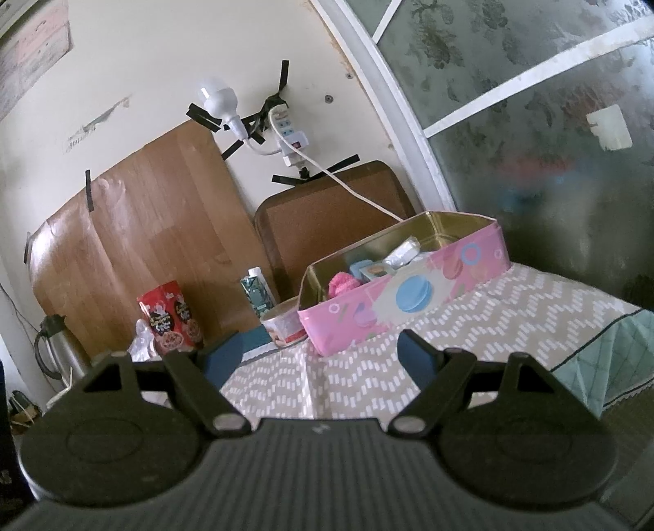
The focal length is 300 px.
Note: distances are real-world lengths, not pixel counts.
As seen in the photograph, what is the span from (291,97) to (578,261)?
0.704m

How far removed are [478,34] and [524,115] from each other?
143 millimetres

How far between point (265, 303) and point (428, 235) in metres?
0.382

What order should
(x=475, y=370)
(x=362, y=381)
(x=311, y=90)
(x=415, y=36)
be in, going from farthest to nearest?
1. (x=311, y=90)
2. (x=415, y=36)
3. (x=362, y=381)
4. (x=475, y=370)

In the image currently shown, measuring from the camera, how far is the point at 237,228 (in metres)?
0.693

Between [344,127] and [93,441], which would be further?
[344,127]

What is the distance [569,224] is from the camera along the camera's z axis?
1.134 feet

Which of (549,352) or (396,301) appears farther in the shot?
(396,301)

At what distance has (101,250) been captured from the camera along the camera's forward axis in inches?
26.43

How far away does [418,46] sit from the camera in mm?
461

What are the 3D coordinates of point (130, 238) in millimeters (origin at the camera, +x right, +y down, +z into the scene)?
(-484, -69, 674)

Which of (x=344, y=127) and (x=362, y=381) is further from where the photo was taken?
(x=344, y=127)

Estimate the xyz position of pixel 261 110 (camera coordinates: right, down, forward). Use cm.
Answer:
(-13.6, -36.5, 64.7)

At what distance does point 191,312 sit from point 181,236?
18.9 cm

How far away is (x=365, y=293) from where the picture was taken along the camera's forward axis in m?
0.358

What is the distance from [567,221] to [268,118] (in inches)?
23.90

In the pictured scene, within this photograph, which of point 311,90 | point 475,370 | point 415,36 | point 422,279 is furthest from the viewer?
point 311,90

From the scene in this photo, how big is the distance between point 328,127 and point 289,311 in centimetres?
47.5

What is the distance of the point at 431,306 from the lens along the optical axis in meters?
0.361

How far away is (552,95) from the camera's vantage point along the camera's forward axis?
26.0 centimetres

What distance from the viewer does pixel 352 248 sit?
2.108ft

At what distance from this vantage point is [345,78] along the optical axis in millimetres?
679

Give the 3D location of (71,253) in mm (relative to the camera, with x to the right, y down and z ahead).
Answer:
(-706, -36, 661)
